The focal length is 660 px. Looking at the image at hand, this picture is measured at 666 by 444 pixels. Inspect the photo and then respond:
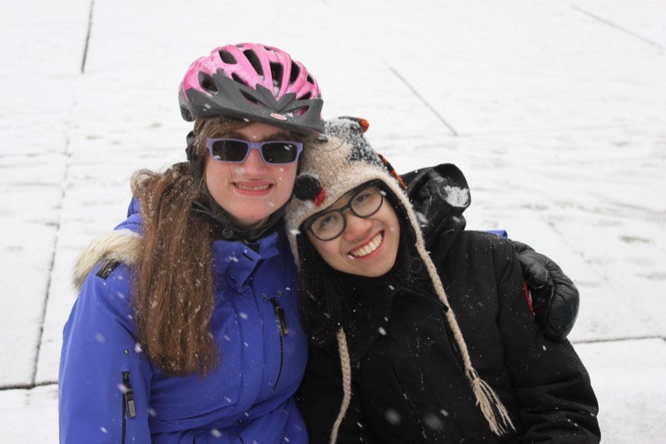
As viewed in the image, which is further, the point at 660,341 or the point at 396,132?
the point at 396,132

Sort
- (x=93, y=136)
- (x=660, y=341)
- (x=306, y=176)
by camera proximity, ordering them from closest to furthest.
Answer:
(x=306, y=176) < (x=660, y=341) < (x=93, y=136)

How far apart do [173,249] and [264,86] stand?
0.67 m

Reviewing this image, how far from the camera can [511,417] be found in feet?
8.47

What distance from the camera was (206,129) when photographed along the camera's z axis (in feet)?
7.71

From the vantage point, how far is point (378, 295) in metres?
2.60

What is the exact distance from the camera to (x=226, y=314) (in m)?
2.41

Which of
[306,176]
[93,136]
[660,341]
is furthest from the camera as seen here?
[93,136]

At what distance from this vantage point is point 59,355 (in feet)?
12.0

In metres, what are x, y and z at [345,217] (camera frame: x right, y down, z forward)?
(0.04, -0.02, 2.43)

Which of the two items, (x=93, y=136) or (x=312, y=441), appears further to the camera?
(x=93, y=136)

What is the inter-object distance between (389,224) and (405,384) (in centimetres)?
62

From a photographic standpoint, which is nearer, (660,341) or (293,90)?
(293,90)

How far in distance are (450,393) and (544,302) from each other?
1.64 ft

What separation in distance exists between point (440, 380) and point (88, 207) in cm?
361

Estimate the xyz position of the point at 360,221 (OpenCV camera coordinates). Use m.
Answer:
(0.10, 0.00, 2.44)

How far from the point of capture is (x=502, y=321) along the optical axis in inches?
98.9

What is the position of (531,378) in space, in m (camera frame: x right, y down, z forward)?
(0.75, 0.59, 2.49)

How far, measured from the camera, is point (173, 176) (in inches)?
98.0

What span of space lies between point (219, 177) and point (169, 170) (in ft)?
0.94

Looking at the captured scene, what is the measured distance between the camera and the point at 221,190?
235 cm

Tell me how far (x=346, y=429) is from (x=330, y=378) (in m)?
0.22

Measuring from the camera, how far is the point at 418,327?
2551 millimetres
